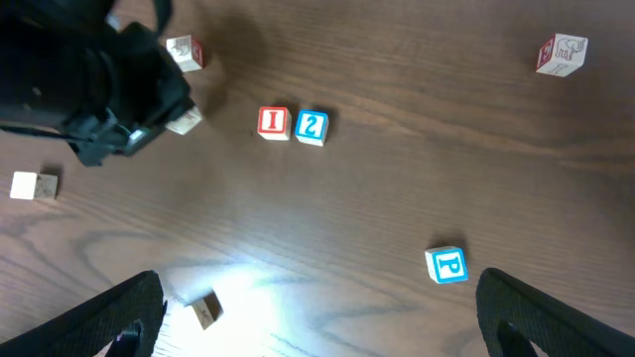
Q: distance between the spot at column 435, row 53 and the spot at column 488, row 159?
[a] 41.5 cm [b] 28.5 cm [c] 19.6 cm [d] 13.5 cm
d
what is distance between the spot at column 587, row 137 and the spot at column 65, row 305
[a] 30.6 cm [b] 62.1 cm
b
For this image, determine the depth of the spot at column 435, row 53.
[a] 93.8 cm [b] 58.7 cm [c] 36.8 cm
c
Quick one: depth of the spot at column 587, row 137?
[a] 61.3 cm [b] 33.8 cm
b
